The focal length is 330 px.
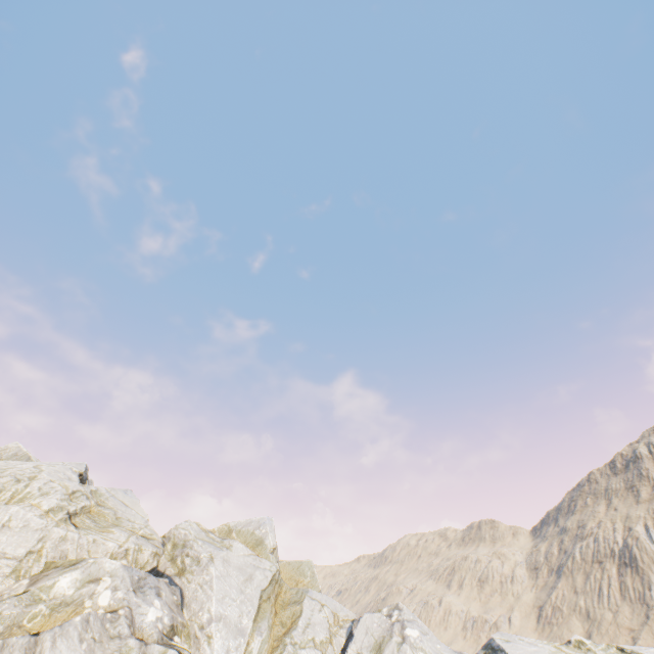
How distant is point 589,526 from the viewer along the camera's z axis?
7162 centimetres

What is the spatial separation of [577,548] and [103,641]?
8849 cm

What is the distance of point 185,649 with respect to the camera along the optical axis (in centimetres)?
1445

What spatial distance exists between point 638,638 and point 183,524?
64.5 m

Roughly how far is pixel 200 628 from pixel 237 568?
353 cm

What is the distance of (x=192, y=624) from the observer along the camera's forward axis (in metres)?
15.5

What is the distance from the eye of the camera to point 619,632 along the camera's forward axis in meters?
47.3

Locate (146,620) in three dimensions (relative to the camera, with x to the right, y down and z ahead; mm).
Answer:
(-8024, 13069, 14547)

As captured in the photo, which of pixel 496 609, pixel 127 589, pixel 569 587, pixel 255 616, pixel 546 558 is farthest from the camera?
pixel 546 558

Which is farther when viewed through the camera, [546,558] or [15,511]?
[546,558]

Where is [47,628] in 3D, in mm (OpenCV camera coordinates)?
(-11438, 12358, 13383)

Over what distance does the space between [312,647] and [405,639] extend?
492 centimetres

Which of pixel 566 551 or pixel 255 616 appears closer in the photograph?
pixel 255 616

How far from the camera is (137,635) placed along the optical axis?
14039mm

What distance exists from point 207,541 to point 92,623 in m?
7.04

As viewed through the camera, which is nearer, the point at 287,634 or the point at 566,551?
the point at 287,634

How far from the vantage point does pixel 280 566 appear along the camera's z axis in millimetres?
25281

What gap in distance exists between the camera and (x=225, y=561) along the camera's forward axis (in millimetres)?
18625

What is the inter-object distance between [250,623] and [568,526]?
94240 millimetres

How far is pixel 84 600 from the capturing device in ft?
47.4

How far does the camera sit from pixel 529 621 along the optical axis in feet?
197

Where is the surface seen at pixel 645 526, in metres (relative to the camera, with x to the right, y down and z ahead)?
(58.95, 37.00, 60.56)

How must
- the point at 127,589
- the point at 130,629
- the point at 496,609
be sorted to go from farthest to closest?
the point at 496,609
the point at 127,589
the point at 130,629
